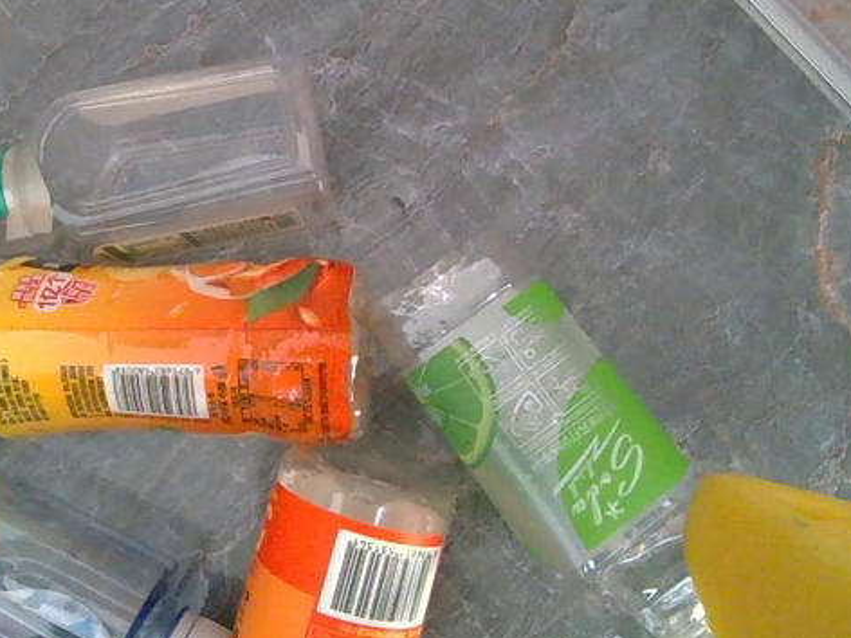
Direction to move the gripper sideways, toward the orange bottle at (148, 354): left.
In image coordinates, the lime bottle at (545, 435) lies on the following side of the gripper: right.
